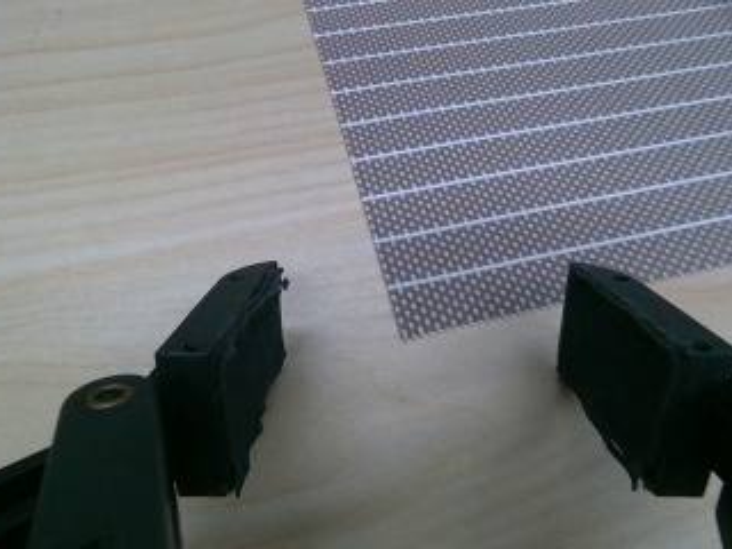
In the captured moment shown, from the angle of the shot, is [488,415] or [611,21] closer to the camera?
[488,415]

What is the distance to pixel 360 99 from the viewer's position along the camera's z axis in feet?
0.466

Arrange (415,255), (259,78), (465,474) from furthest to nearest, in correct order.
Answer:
1. (259,78)
2. (415,255)
3. (465,474)

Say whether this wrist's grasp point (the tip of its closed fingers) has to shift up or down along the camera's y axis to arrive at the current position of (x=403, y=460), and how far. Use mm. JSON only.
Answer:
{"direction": "down", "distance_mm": 29}

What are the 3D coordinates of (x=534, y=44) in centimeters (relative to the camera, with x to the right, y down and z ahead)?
(5.2, -7.2, 15.2)

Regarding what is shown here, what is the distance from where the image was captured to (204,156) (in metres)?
0.134

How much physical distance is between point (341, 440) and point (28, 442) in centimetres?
6.3

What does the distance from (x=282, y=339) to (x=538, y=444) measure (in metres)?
0.057

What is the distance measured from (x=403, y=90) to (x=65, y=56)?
0.338 ft

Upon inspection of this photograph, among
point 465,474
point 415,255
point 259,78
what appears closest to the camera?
point 465,474

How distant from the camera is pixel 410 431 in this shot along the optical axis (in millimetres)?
101

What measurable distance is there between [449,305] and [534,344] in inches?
0.80

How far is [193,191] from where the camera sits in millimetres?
128

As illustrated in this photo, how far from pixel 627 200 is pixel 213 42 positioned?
0.129 m

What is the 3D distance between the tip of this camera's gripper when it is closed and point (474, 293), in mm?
12

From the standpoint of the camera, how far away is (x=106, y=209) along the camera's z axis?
0.414ft

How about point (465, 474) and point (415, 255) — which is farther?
point (415, 255)

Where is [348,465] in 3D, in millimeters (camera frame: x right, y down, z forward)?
(-3, 38, 98)

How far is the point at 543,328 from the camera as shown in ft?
0.361

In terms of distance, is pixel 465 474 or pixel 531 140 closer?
pixel 465 474

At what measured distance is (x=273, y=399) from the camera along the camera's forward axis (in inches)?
4.10

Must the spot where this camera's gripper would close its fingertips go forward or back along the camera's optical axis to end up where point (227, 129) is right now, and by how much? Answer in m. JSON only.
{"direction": "forward", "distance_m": 0.025}

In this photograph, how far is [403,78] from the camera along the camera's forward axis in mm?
146

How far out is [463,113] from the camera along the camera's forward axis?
0.139m

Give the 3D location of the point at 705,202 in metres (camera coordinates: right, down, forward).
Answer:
(0.087, -0.019, 0.124)

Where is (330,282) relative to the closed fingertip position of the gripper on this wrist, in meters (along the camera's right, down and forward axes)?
(-0.021, -0.006, 0.003)

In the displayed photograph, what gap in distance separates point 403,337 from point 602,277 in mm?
44
